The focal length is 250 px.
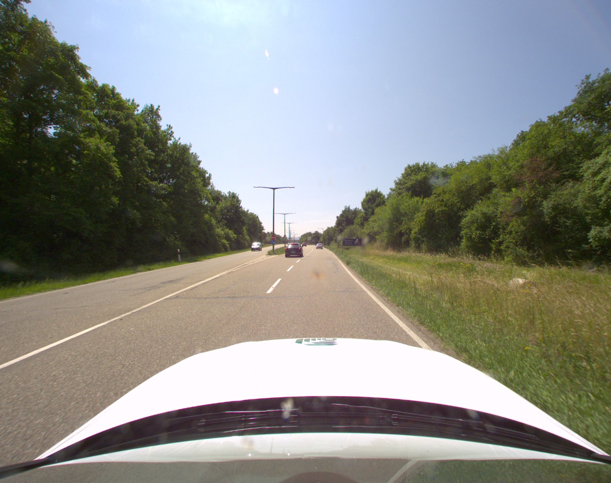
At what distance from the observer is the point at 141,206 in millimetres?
22525

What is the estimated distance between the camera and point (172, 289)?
882cm

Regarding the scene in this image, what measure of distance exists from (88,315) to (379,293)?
24.0 ft

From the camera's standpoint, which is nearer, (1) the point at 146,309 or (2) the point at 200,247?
(1) the point at 146,309

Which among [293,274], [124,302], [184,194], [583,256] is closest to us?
[124,302]

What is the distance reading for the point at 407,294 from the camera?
266 inches

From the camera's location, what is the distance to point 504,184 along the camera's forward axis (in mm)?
19300

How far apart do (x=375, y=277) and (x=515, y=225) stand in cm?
1448

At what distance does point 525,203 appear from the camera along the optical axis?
15.2m

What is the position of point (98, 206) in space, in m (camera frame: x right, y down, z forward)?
(-12.51, -2.05, 15.75)

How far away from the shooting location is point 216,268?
16821mm

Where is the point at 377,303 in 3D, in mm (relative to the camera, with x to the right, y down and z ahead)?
(1818, 1529, 6344)

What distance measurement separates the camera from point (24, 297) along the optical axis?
8.47m

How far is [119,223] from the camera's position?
2005 cm

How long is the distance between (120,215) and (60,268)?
6002mm

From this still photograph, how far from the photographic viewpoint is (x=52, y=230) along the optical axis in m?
14.9

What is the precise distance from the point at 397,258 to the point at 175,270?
1619 centimetres

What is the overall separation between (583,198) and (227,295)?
17590 mm

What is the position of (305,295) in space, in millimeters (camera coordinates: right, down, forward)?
(-7, 1532, 7265)

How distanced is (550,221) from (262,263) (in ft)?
59.1

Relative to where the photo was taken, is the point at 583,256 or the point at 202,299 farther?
the point at 583,256

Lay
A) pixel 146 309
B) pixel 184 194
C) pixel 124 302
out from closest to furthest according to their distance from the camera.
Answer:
pixel 146 309 < pixel 124 302 < pixel 184 194
